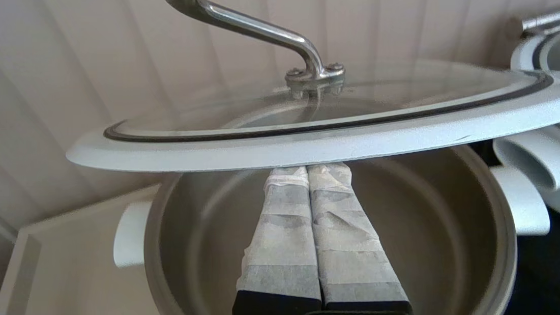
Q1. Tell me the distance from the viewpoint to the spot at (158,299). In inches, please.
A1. roughly 10.1 inches

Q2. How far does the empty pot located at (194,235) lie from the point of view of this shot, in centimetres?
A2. roughly 38.1 centimetres

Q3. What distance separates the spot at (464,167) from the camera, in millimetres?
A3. roughly 310 millimetres

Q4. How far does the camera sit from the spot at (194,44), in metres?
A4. roughly 0.440 metres

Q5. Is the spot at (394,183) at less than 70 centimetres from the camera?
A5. yes

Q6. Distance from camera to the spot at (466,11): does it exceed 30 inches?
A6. no

